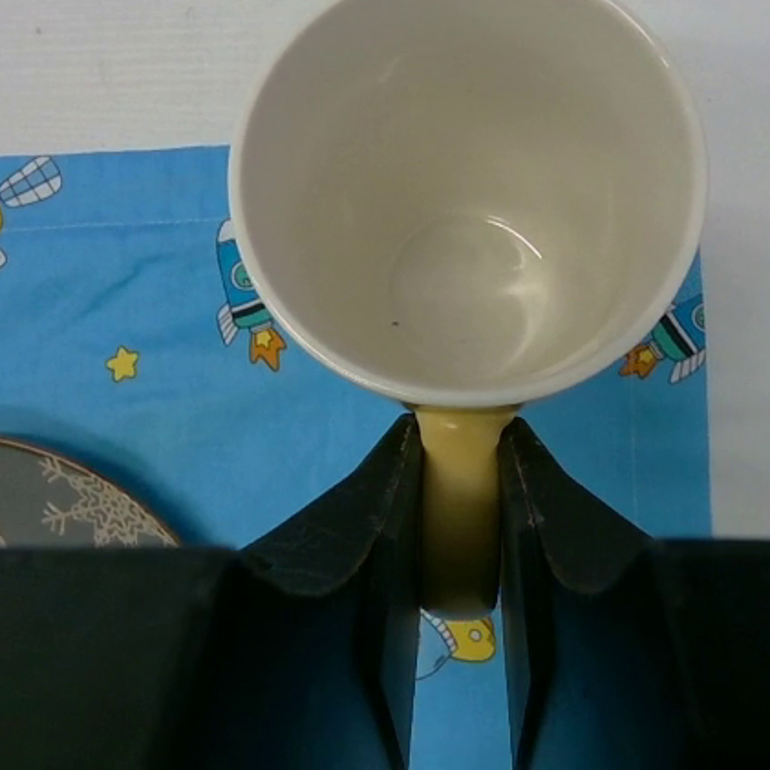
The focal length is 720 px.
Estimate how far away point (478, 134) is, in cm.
15.1
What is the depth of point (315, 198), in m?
0.136
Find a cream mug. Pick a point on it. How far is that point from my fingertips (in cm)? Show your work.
Where the fingertips would meet: pixel (460, 429), depth ≈ 14.9 cm
Cream mug: pixel (467, 169), depth ≈ 15.8 cm
Ahead = object depth - fingertip depth = 15.8 - 14.9 = 0.9 cm
Right of the fingertips ≈ 0.1 cm
Down from the fingertips ≈ -5.6 cm
Straight-line distance = √(ahead² + right² + down²) = √(0.9² + 0.1² + (-5.6)²) = 5.7 cm
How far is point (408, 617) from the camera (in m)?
0.098
